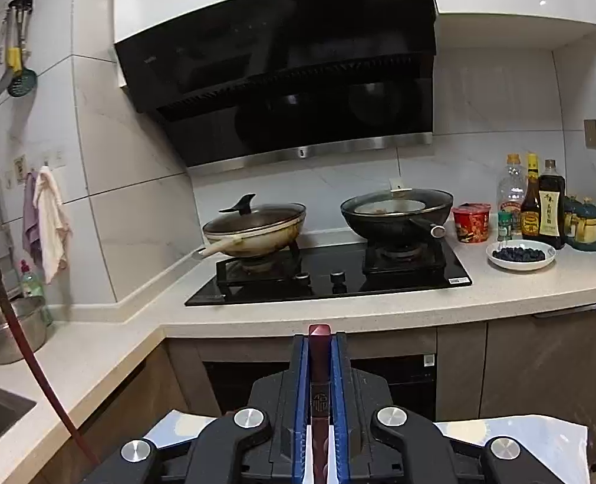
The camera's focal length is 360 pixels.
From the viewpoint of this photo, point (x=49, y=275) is 84.3 centimeters away.
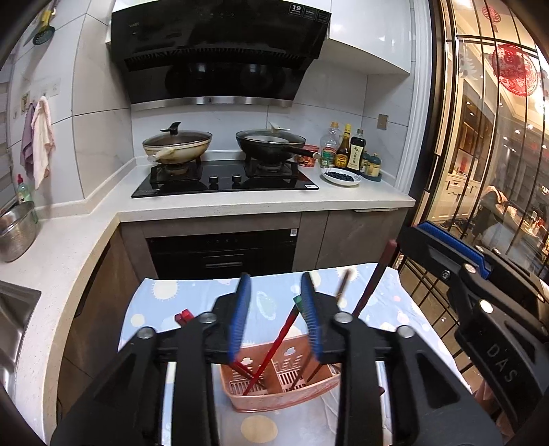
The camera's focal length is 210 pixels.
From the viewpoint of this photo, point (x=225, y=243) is 77.5 centimeters away.
